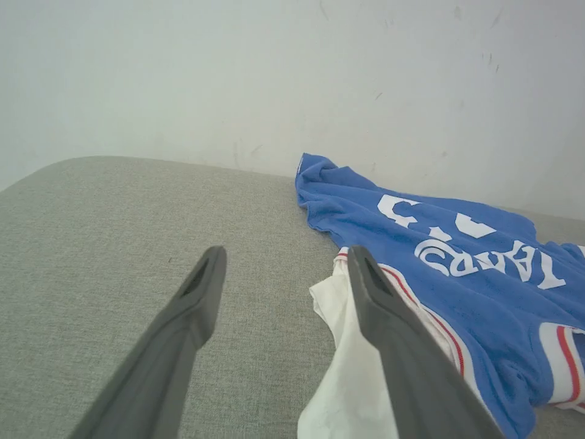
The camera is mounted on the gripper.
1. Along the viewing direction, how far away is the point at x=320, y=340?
It's roughly 216 millimetres from the lens.
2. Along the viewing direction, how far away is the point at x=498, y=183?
It's roughly 610 millimetres from the lens.
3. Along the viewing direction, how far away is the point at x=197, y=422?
It's roughly 171 millimetres from the lens.
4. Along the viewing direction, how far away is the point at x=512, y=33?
It's roughly 458 millimetres from the lens.
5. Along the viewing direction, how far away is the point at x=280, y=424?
It's roughly 174 millimetres from the lens.
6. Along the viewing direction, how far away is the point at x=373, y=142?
It's roughly 569 millimetres from the lens.
